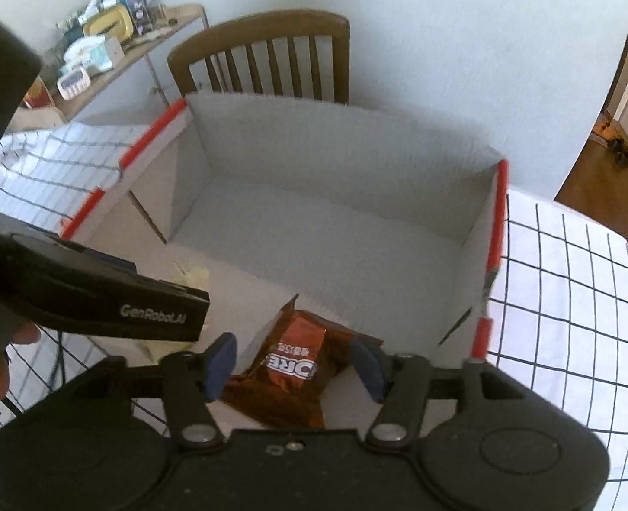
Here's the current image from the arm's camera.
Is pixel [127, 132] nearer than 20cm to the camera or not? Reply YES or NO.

NO.

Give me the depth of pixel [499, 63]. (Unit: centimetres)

Looks like 68.8cm.

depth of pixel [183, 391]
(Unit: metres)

About 0.069m from the camera.

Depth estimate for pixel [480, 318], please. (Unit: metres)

Roughly 0.144m.

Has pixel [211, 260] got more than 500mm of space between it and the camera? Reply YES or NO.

NO.

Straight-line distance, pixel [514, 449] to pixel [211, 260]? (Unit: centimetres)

~28.2cm

